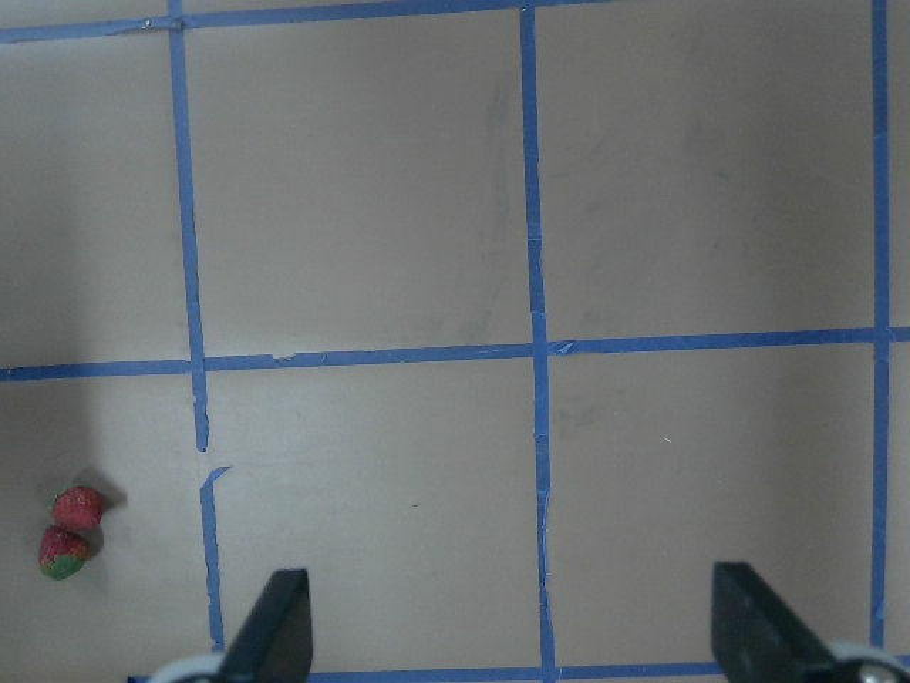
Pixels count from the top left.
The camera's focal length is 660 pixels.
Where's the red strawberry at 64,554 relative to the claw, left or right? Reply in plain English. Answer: Hmm, left.
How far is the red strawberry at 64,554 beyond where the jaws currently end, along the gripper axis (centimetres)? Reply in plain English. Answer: 28.6 cm or so.
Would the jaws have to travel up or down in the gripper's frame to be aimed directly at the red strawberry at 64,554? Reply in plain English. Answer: You'd move down.
